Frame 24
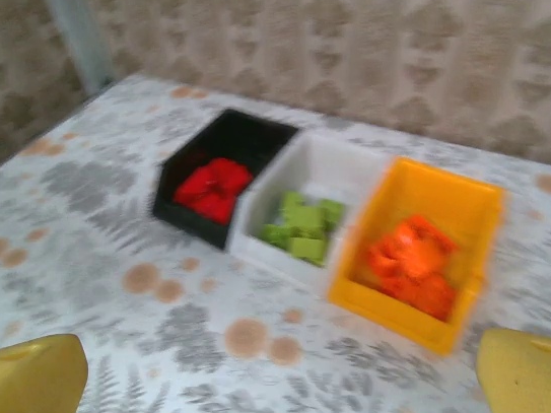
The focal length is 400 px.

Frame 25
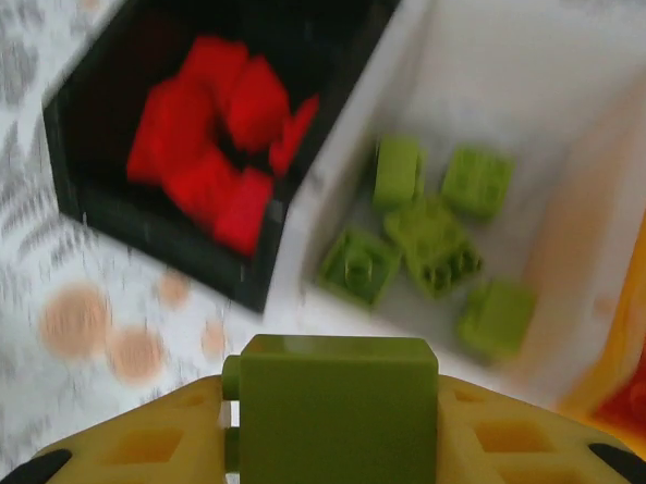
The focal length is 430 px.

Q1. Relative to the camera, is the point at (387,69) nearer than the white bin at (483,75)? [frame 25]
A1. yes

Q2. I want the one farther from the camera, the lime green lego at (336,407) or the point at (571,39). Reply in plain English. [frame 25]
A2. Looking at the lime green lego at (336,407) and the point at (571,39), the one further back is the point at (571,39).

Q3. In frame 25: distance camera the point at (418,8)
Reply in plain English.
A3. The depth at the point at (418,8) is 19.3 centimetres.

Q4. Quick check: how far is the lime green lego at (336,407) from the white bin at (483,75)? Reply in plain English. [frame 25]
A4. The distance of the lime green lego at (336,407) from the white bin at (483,75) is about 23.0 centimetres.

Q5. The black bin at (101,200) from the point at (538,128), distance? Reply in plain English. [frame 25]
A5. A straight line from the black bin at (101,200) to the point at (538,128) would be 24.5 centimetres long.

